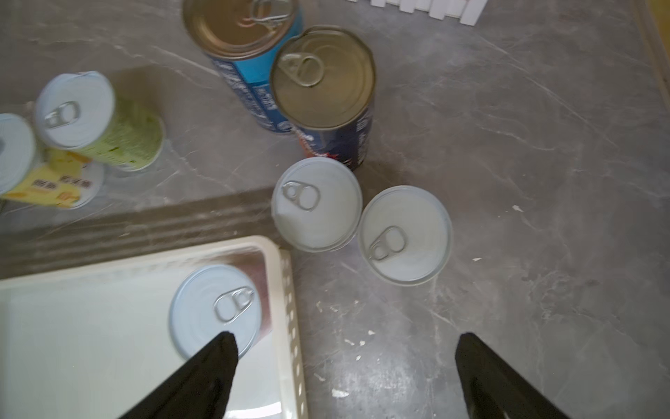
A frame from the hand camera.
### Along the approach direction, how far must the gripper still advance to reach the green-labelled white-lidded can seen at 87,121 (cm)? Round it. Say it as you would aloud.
Seventeen centimetres

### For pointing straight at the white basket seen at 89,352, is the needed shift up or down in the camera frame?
Down

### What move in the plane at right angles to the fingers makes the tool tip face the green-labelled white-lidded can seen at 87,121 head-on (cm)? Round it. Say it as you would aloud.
Left by twenty-four centimetres, up by six centimetres

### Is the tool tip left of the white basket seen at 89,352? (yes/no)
No

